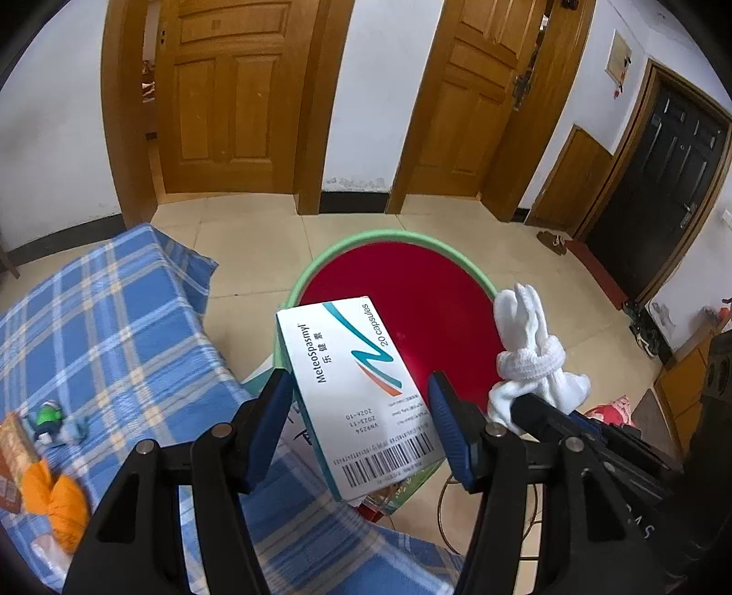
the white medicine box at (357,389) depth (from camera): 4.3 inches
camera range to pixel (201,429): 5.9 inches
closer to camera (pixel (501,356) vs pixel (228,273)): pixel (501,356)
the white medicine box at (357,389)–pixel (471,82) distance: 69.0 inches
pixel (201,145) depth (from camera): 43.5 inches
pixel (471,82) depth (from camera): 44.7 inches
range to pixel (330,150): 42.6 inches
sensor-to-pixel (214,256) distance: 40.0 inches
